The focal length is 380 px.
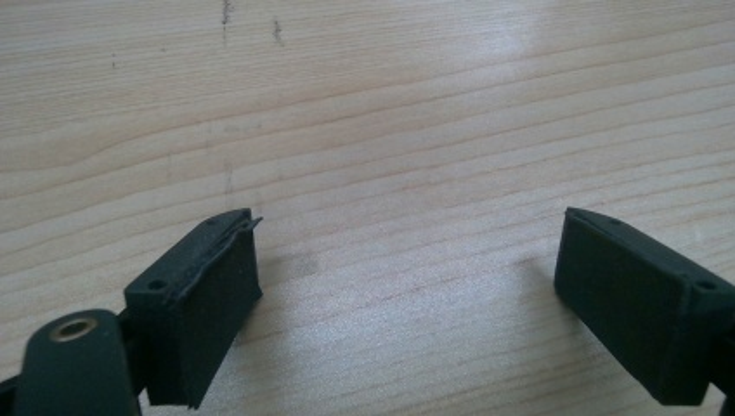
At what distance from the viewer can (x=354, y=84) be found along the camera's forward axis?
0.140 meters

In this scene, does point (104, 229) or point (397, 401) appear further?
point (104, 229)

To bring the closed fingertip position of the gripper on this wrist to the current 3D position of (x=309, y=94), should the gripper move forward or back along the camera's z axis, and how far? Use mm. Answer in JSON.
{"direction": "forward", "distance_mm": 25}

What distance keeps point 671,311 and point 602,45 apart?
0.127 meters

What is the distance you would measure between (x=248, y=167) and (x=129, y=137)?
0.045m

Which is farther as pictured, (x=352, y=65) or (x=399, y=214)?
(x=352, y=65)

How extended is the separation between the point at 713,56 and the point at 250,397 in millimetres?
203

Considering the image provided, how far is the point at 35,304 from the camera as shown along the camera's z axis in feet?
0.342

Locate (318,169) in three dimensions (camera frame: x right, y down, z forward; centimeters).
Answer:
(-1.6, -1.3, 12.3)

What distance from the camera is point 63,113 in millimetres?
135

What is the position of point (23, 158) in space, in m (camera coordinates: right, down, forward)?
(-0.116, -0.017, 0.126)

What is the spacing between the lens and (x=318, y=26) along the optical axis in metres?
0.155

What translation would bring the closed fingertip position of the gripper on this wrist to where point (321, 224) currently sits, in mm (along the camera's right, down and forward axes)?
(-24, -3, 1)

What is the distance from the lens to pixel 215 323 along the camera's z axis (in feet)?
0.231

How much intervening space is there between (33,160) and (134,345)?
0.108 meters

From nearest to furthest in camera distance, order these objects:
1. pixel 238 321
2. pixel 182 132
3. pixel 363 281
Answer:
pixel 238 321 < pixel 363 281 < pixel 182 132

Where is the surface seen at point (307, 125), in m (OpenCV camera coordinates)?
(-0.021, -0.029, 0.131)

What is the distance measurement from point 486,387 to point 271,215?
0.251 ft

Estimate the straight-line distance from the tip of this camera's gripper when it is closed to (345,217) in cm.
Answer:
1.7

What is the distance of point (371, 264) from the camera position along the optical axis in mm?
109

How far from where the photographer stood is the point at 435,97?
13.7 centimetres

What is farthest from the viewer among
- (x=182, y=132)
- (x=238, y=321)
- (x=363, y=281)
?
(x=182, y=132)

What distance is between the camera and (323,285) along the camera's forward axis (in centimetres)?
10.6

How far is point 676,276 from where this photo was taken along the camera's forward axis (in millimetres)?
62

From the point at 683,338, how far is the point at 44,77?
0.679ft

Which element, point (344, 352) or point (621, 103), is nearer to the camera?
point (344, 352)

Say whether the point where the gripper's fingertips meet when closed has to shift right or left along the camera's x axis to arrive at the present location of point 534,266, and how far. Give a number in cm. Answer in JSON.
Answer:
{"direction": "right", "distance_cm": 3.9}
